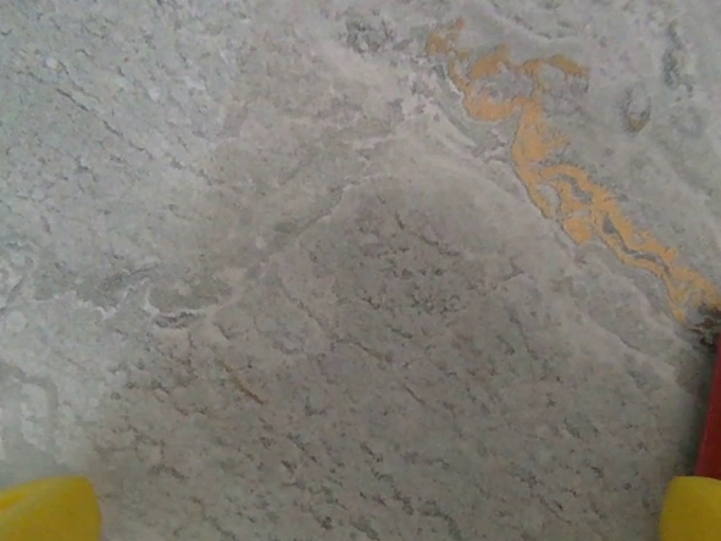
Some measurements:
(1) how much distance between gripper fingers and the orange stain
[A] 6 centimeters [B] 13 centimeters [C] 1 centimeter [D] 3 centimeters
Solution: A
